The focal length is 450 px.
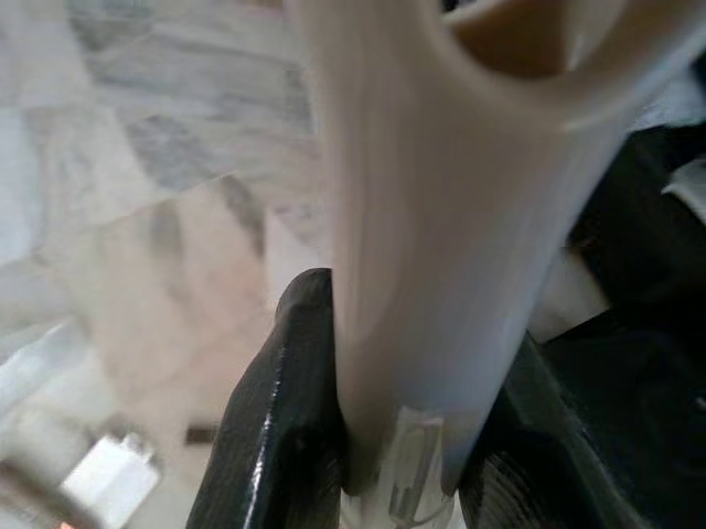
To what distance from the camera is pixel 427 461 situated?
2.38 inches

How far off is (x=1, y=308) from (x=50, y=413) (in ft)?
0.648

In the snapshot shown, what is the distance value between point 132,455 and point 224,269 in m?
0.360

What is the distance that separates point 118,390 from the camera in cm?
71.0

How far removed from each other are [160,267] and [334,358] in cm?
85.2

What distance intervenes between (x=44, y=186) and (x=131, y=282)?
0.247m

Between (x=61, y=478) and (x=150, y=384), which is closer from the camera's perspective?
(x=61, y=478)

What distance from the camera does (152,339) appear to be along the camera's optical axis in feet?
2.539

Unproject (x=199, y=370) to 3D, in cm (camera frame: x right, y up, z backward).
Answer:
(-27.4, -18.7, -77.8)

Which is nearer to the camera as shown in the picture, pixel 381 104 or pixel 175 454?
pixel 381 104

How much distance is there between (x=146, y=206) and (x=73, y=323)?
260mm

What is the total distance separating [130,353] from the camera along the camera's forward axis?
29.54 inches

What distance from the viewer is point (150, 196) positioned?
89.5cm

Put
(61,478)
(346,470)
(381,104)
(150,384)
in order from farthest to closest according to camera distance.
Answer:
(150,384) → (61,478) → (346,470) → (381,104)

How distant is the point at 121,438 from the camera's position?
0.671 m

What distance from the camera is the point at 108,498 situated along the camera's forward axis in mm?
619

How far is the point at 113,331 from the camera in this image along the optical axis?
0.757 metres

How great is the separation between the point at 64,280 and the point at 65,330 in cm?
9.5

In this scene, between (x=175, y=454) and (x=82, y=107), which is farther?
(x=82, y=107)

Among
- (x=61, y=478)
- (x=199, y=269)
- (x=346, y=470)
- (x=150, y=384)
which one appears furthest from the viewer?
(x=199, y=269)

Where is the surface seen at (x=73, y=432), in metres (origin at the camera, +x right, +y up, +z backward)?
(-0.414, -0.247, -0.652)

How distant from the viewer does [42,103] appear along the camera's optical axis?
902mm

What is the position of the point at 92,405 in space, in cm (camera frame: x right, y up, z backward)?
(-40.4, -21.6, -68.2)
